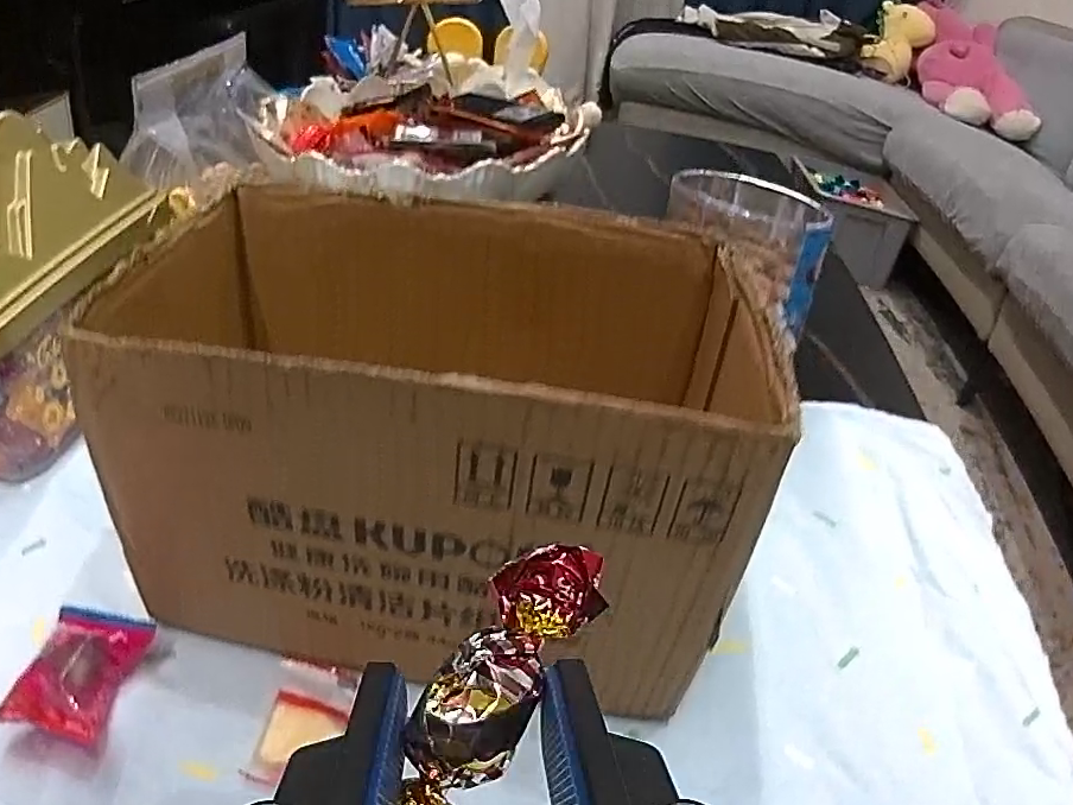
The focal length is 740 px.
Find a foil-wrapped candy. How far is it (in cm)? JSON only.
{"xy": [471, 715], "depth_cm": 10.7}
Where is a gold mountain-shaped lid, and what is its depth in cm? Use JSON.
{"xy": [30, 222], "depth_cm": 34.2}
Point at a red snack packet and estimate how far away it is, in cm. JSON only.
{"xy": [62, 693], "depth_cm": 25.0}
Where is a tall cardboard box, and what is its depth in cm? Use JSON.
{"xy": [340, 404], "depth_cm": 20.3}
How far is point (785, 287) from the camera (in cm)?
36.8
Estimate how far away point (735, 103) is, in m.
1.594
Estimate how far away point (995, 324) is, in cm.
107.8
